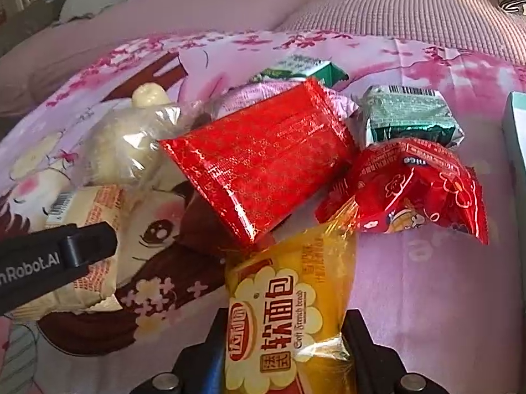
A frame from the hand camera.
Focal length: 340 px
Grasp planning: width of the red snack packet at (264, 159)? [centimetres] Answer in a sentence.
In reality, the red snack packet at (264, 159) is 5.5 cm wide.
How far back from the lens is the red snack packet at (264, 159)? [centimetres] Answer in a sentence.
The distance from the camera to the red snack packet at (264, 159) is 15.5 cm.
